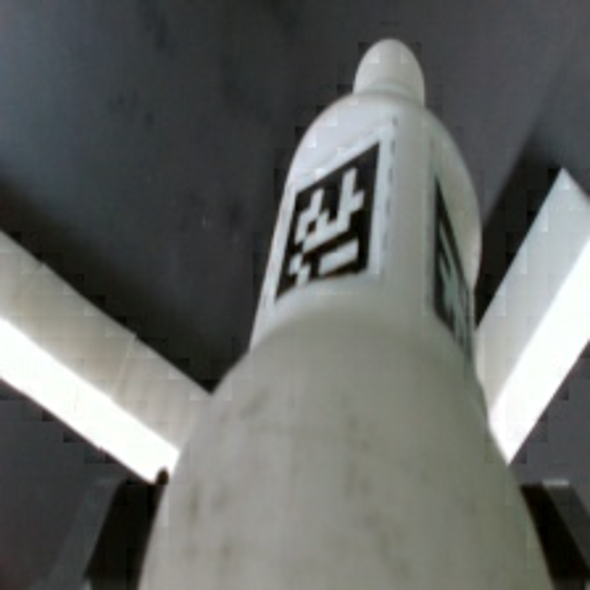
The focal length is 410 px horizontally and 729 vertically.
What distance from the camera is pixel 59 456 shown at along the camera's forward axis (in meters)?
0.250

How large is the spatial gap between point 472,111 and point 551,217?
0.043 m

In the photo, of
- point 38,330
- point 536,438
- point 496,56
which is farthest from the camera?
point 536,438

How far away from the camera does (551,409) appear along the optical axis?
0.221 m

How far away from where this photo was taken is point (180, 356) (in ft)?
0.742

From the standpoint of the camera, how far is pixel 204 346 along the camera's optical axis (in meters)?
0.223

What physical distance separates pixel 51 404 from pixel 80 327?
24 mm

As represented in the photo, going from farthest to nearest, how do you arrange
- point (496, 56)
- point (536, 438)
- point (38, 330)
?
point (536, 438) > point (38, 330) > point (496, 56)

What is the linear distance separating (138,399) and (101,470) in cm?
6.6

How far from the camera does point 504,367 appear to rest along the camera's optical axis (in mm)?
183

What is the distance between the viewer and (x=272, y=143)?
188mm

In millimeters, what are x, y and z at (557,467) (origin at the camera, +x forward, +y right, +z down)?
(233, 144, 56)

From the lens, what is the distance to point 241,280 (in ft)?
0.688

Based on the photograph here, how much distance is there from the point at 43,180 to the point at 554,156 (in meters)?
0.234

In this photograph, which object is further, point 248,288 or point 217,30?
point 248,288

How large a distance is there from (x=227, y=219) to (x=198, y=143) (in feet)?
0.079

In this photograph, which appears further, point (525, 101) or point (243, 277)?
point (243, 277)

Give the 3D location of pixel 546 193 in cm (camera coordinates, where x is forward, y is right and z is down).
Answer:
(18.6, 11.0, -2.4)

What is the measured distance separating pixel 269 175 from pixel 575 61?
0.130m

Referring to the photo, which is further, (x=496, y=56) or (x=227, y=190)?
(x=227, y=190)

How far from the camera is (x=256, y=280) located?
0.209 meters

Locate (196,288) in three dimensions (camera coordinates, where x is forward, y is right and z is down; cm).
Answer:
(21.3, -5.3, -0.1)

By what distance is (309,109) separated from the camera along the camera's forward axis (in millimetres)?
182
